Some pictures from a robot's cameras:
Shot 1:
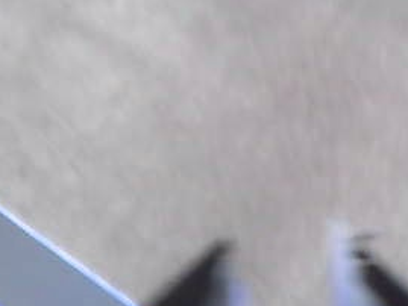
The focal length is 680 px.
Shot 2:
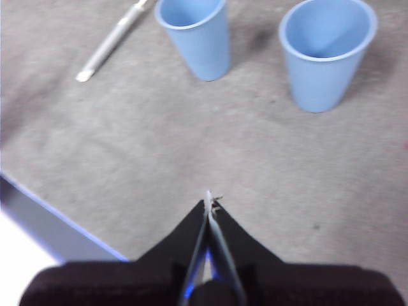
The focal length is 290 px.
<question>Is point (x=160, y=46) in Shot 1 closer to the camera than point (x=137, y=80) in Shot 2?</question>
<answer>Yep</answer>
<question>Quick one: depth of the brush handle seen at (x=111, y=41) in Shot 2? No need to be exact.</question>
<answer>49 cm</answer>
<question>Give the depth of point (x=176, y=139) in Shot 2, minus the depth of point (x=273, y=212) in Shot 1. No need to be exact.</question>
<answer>7 cm</answer>
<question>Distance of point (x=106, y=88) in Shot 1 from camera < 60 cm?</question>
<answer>Yep</answer>
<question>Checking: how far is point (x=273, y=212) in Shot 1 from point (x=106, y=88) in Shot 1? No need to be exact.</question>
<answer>13 cm</answer>
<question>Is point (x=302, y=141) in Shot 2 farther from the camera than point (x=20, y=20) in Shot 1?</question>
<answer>Nope</answer>
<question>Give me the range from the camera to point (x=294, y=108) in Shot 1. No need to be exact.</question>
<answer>33 cm</answer>
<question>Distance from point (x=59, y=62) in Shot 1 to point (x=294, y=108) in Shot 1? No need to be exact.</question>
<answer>15 cm</answer>
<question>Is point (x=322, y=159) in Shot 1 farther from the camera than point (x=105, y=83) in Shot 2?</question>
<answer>Nope</answer>
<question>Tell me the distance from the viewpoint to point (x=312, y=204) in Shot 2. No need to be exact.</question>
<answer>31 cm</answer>
